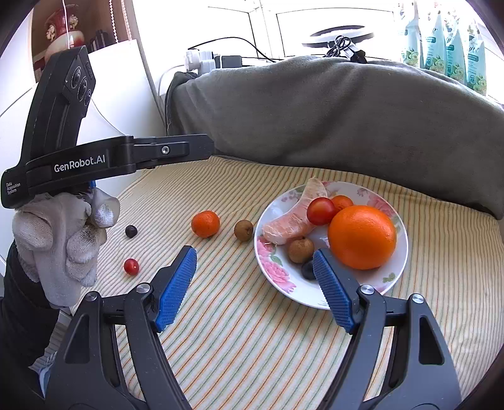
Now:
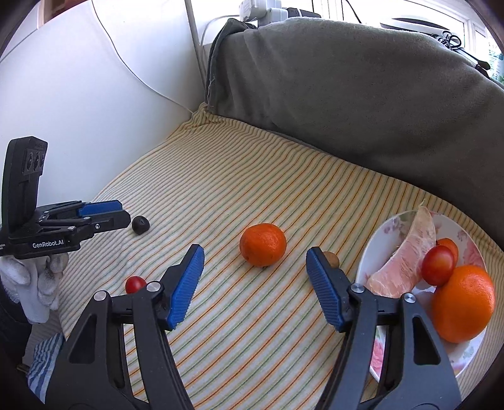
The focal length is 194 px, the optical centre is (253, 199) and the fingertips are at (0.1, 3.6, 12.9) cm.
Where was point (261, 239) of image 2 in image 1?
[202, 219]
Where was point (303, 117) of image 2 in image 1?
[233, 140]
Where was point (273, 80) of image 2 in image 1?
[209, 118]
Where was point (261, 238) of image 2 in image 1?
[201, 218]
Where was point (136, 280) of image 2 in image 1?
[131, 260]
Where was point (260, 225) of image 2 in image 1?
[202, 212]
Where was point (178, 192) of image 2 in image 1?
[155, 207]
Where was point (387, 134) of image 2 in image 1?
[289, 138]
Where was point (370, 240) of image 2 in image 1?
[268, 206]
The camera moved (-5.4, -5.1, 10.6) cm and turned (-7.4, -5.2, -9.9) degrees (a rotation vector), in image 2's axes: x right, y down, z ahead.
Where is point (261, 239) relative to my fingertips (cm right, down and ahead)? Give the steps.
Same point in image 1: (202, 219)
Lens distortion: small
Without the rotation = (202, 219) rotated by (7.4, 5.2, 9.9) degrees = (220, 186)
Disparity in y = 186 - 239 = -53 px
Pixels from centre = 186 - 199 = -13 px
Depth = (focal length × move down - pixels from centre × move ahead) / disparity = (194 × (-5.1) - (-13) × 10.6) / (-53) = (-989.4 - (-137.8)) / (-53) = -851.6 / (-53) = 16.1 cm
Right of the camera = (x - centre x) × depth / focal length = (261 - 253) × 16.1 / 194 = 0.7 cm
Down from the camera = (y - centre y) × depth / focal length = (239 - 199) × 16.1 / 194 = 3.3 cm
From the fingertips = (right, down, depth) - fingertips = (0.7, 3.3, 16.1) - (0.1, 3.6, 12.9) = (0.6, -0.3, 3.2) cm
If I closed now, would that point be between the fingertips? no
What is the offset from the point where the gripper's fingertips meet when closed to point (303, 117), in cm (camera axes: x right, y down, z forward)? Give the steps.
Same point in image 1: (233, 140)
Lens distortion: too large to triangulate
Depth by eye ≈ 25.9 cm
Right of the camera ≈ 7.3 cm
Down from the camera ≈ -12.0 cm
From the fingertips = (right, down, depth) - fingertips = (7.3, -12.0, 25.9) - (0.1, 3.6, 12.9) = (7.2, -15.6, 13.0) cm
If I closed now, would that point be between the fingertips? no
